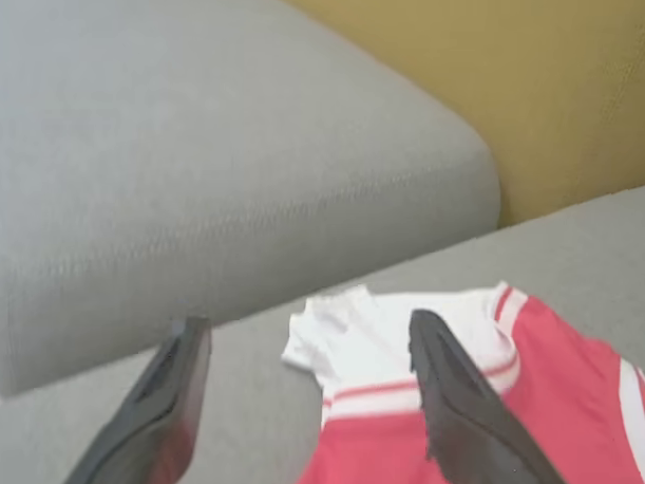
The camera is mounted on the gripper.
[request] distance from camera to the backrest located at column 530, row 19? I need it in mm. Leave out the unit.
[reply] 589
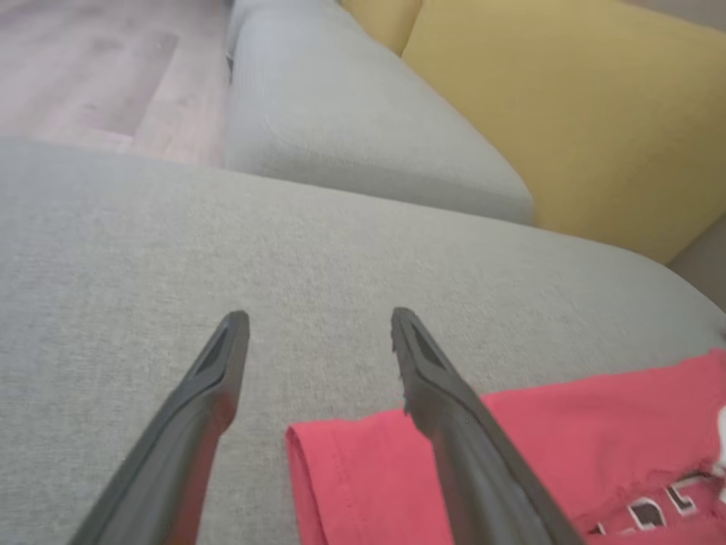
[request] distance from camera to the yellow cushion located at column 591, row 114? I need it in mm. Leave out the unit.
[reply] 734
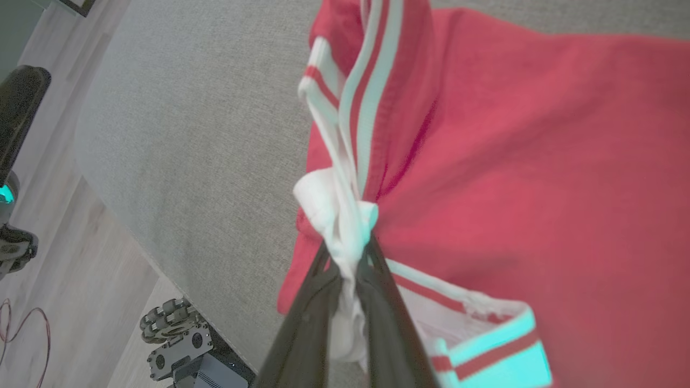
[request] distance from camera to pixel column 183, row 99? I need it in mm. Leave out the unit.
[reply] 237
